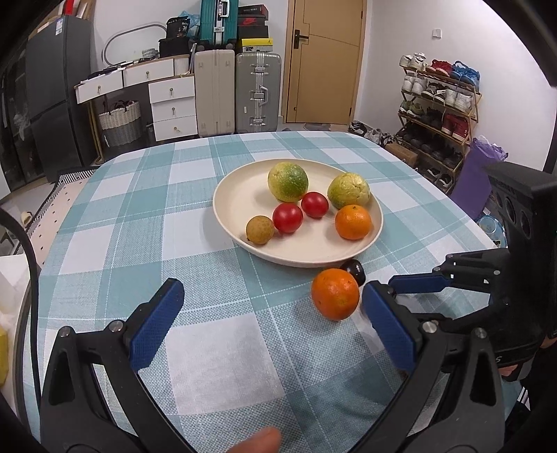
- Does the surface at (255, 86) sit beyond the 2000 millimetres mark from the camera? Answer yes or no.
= no
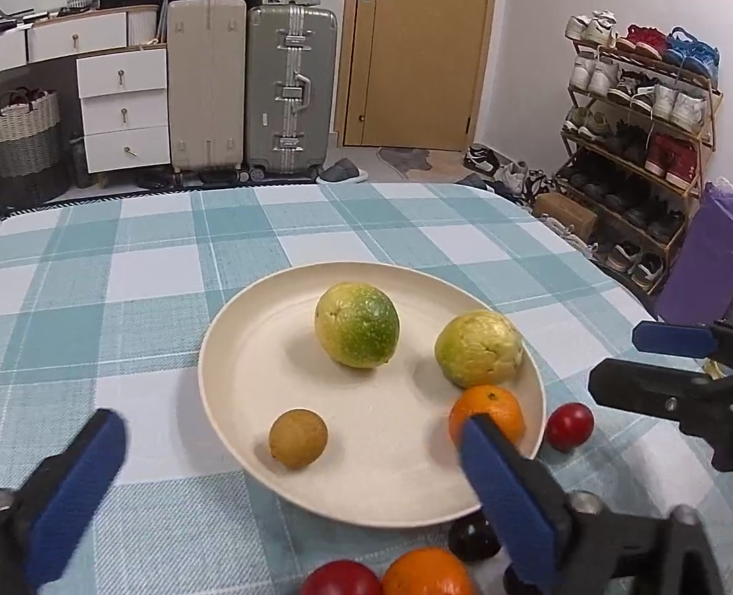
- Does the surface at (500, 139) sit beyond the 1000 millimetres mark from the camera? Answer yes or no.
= yes
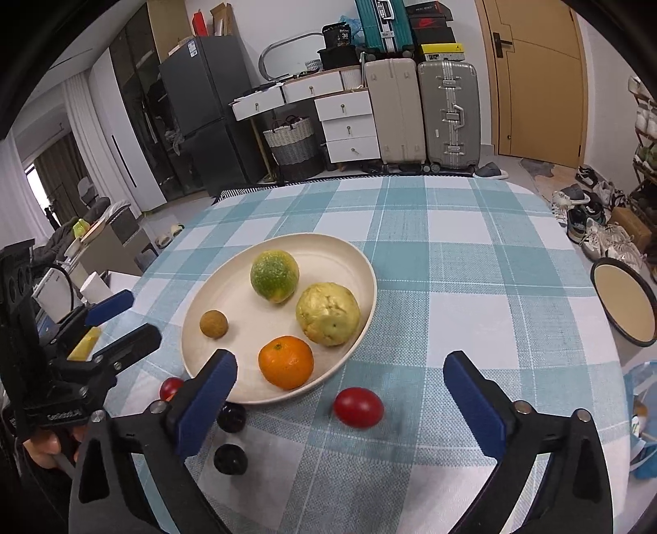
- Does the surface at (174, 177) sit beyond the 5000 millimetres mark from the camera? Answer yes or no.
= no
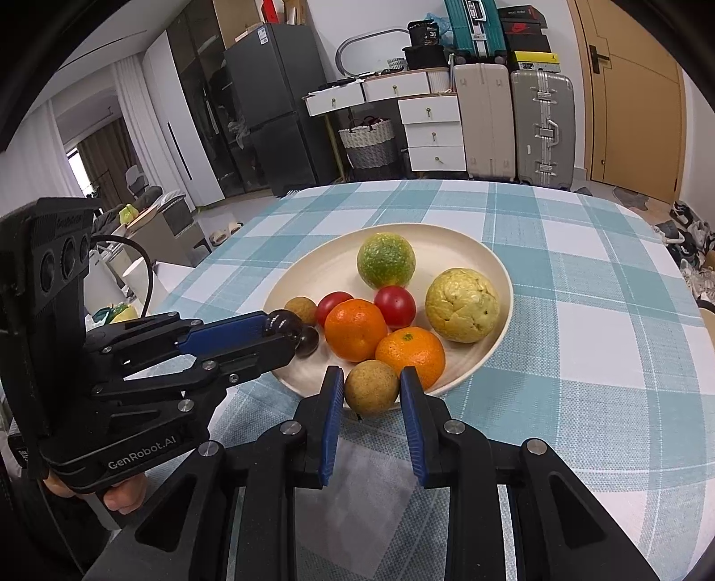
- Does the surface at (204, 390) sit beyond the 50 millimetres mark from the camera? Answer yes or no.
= yes
